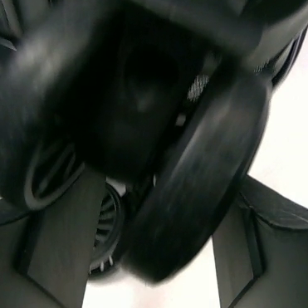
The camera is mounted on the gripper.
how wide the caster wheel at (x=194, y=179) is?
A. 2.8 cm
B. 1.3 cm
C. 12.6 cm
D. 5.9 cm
B. 1.3 cm
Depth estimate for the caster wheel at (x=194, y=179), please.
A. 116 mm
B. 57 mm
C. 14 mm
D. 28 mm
B. 57 mm
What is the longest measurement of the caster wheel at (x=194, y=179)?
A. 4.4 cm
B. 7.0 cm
A. 4.4 cm
